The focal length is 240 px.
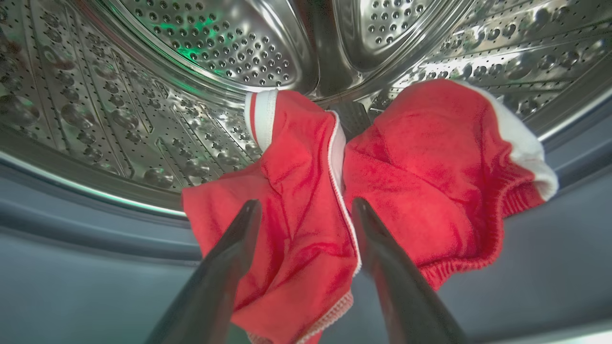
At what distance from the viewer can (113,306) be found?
0.360ft

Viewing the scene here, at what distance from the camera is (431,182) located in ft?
0.433

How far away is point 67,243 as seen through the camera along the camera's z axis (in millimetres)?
112

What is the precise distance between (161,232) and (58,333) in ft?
0.224

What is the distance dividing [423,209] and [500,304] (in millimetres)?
55

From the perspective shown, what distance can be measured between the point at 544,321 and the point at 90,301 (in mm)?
206

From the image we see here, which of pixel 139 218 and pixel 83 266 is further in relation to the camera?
pixel 139 218

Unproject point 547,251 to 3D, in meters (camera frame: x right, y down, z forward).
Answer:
(0.111, 0.039, 0.101)

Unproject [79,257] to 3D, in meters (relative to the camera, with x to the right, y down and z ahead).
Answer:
(-0.115, 0.046, 0.112)

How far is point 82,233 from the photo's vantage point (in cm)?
12.0

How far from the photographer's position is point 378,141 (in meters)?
0.150

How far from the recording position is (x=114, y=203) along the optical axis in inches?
5.70

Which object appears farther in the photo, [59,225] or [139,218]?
[139,218]

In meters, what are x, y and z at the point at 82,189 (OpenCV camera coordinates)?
(-0.135, 0.013, 0.135)

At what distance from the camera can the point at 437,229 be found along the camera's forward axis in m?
0.121

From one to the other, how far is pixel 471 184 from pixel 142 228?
0.645ft

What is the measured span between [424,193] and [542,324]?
7.4 cm

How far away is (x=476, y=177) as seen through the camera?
0.125 meters

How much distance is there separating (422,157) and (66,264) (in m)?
0.194

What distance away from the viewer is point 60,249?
108mm
